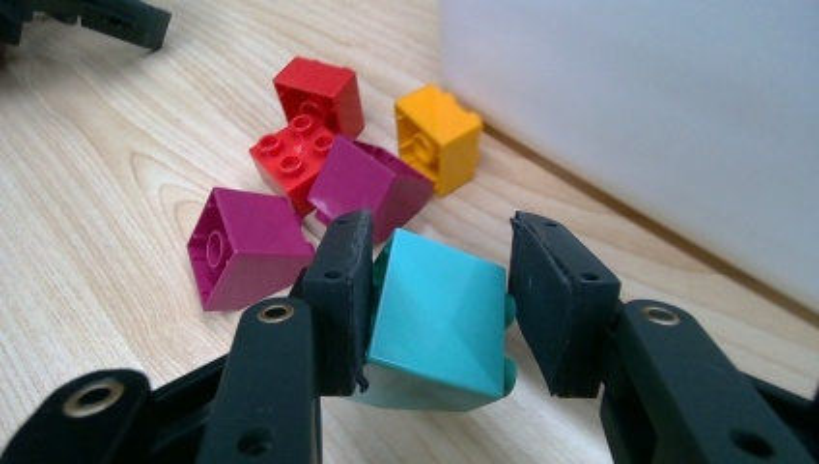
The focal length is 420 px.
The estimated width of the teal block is 3 cm.
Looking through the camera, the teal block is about 8 cm away.
